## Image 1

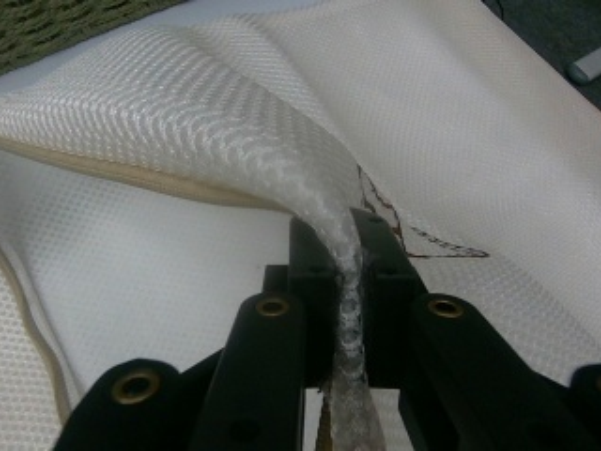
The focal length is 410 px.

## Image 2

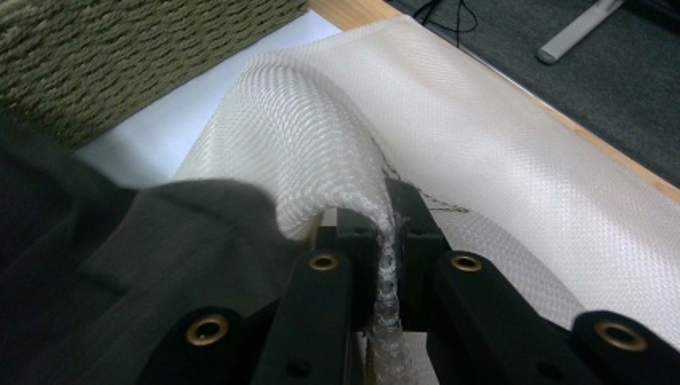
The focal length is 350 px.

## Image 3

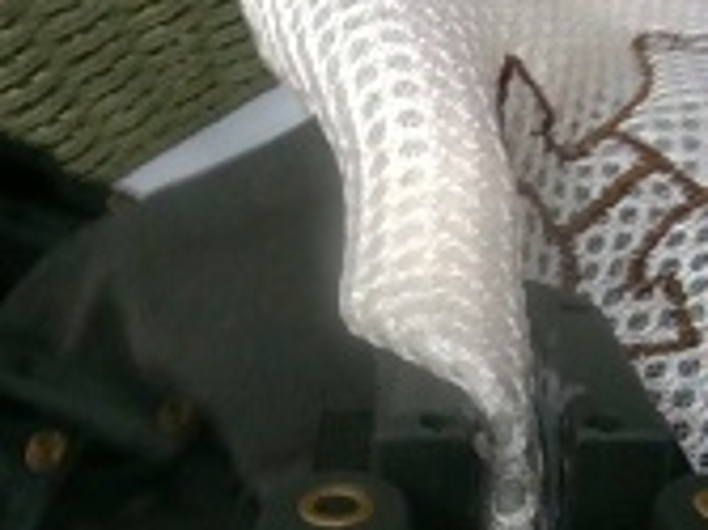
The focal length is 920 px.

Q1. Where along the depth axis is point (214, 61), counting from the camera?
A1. Approximately 35.3 cm.

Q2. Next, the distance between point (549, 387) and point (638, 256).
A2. Approximately 6.4 cm.

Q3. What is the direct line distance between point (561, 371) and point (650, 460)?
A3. Approximately 1.4 cm.

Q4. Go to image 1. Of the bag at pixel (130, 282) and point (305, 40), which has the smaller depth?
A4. The bag at pixel (130, 282).

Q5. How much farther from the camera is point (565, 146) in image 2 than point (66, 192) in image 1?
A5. 7.2 cm.

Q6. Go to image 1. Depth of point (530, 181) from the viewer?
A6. Approximately 27.8 cm.

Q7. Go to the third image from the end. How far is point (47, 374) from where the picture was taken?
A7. Approximately 20.3 cm.

